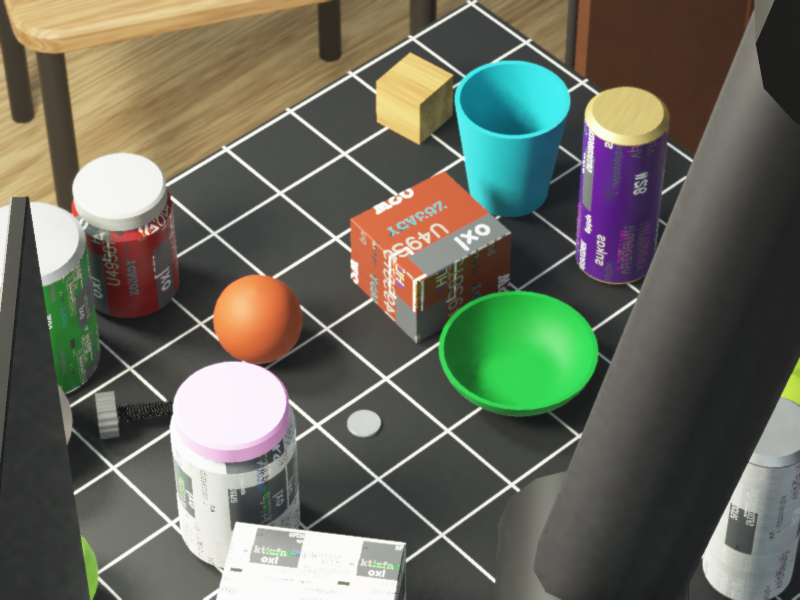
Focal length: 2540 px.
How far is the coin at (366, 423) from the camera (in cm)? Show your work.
Actual size ≈ 2.1 cm
Endpoints: (347, 423), (380, 423)
Size in the image = 380 − 347 = 33 px
Depth = focal length × actual size ÷ size in the image = 2540 × 2.1 ÷ 33 = 161.6 cm
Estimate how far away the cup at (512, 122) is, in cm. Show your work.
Actual size ≈ 10.4 cm
Endpoints: (512, 61), (512, 216)
Size in the image = 216 − 61 = 155 px
Depth = focal length × actual size ÷ size in the image = 2540 × 10.4 ÷ 155 = 170.4 cm
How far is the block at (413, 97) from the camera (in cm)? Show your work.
Actual size ≈ 5.8 cm
Endpoints: (379, 79), (449, 117)
Size in the image = √((449 − 379)² + (117 − 79)²) = 80 px
Depth = focal length × actual size ÷ size in the image = 2540 × 5.8 ÷ 80 = 184.2 cm
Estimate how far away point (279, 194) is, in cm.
173.4
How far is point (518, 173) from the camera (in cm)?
168.0
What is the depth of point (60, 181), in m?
2.579
